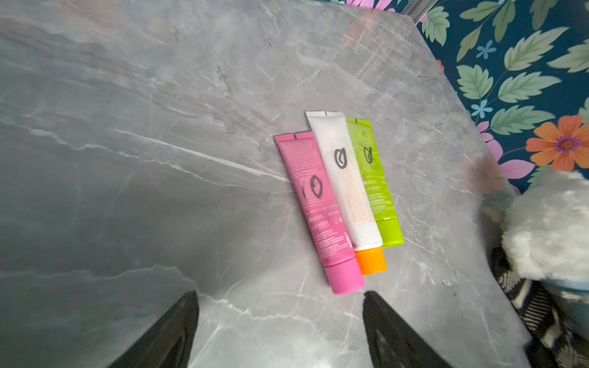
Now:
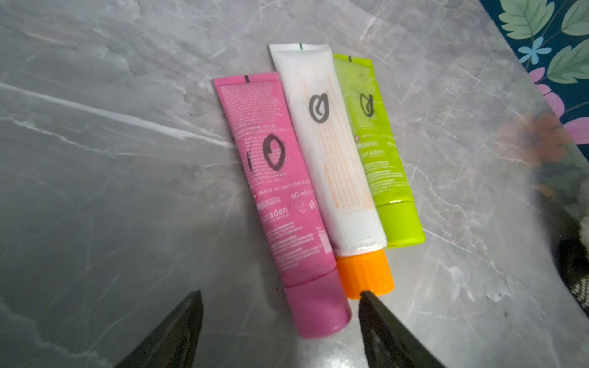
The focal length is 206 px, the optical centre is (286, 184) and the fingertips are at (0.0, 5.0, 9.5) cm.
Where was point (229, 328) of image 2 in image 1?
[293, 291]
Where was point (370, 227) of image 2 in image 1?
[374, 233]
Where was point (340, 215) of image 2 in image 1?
[356, 226]
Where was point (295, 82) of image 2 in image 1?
[324, 140]
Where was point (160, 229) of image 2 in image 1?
[252, 231]
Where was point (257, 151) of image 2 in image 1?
[307, 186]
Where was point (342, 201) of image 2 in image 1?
[357, 217]
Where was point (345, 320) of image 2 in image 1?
[361, 285]
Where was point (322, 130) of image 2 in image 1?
[344, 173]
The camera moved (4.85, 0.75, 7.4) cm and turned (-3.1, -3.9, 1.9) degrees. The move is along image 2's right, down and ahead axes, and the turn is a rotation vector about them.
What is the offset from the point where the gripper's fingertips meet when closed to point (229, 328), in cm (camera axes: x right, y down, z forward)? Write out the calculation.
Match in image 1: (293, 291)
Lens distortion: small
Corrected for the turn = (293, 291) rotated by (3.1, 3.9, -1.9) degrees = (310, 277)
Parallax in x = 310 - 229 = 81 px
Pixels from centre = 310 - 286 = 24 px
Depth = (focal length × move right - pixels from centre × move ahead) / parallax = (206 × 4.85 - 24 × 7.4) / 81 = (999.1 - 177.6) / 81 = 821.5 / 81 = 10.1 cm
Right of the camera ≈ -2.8 cm
Down from the camera ≈ 6.6 cm
From the fingertips = (right, down, depth) - fingertips = (-2.8, 6.6, 10.1) - (0.0, 5.0, 9.5) = (-2.8, 1.6, 0.6) cm
Is that point where the fingertips would close? maybe
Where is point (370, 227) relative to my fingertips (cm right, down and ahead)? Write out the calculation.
Match in image 1: (374, 233)
Lens distortion: small
Corrected for the turn = (374, 233) rotated by (3.1, 3.9, -1.9) degrees = (391, 220)
Parallax in x = 391 - 370 = 21 px
Pixels from centre = 391 - 286 = 105 px
Depth = (focal length × move right - pixels from centre × move ahead) / parallax = (206 × 4.85 - 105 × 7.4) / 21 = (999.1 - 777) / 21 = 222.1 / 21 = 10.6 cm
Right of the camera = (x - centre x) × depth / focal length = (370 - 286) × 10.6 / 206 = 4.3 cm
Down from the camera = (y - centre y) × depth / focal length = (227 - 184) × 10.6 / 206 = 2.2 cm
From the fingertips = (right, down, depth) - fingertips = (4.3, 2.2, 10.6) - (0.0, 5.0, 9.5) = (4.3, -2.8, 1.1) cm
Is that point where the fingertips would close? no
